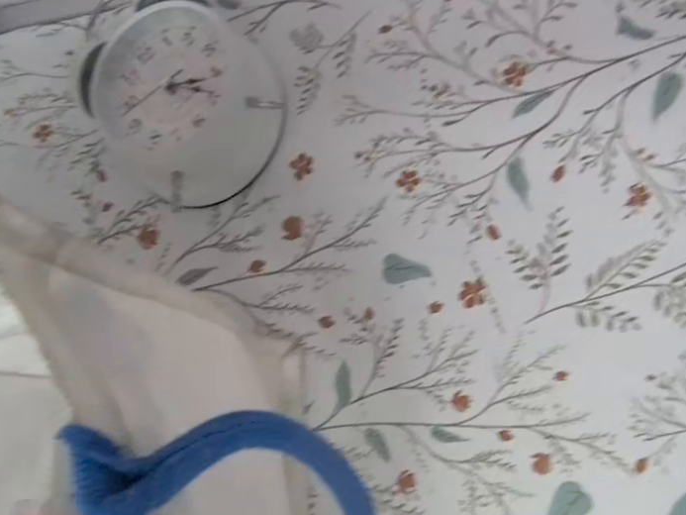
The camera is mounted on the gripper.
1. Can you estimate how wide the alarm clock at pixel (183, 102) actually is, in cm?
Just about 13.1 centimetres.
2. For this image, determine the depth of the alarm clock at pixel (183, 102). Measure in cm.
41.9 centimetres from the camera.
